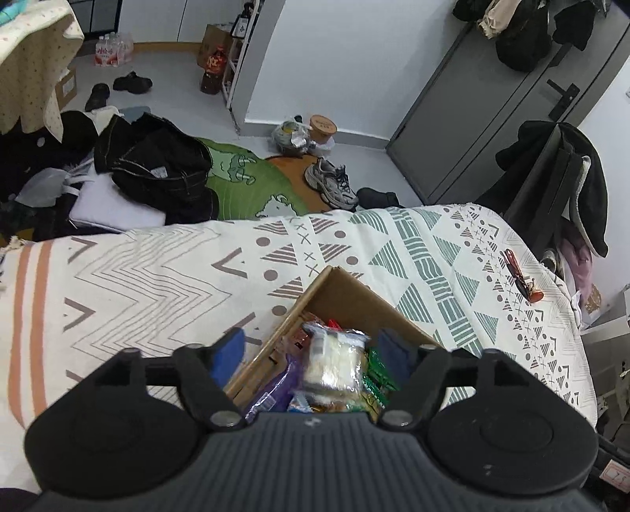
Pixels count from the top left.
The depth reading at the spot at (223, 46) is 1.224 m.
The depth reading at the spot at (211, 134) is 1.192 m.
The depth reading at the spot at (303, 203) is 1.117 m.
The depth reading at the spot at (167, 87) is 1.292 m.
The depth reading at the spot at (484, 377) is 0.071 m.
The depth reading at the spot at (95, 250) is 0.276 m.
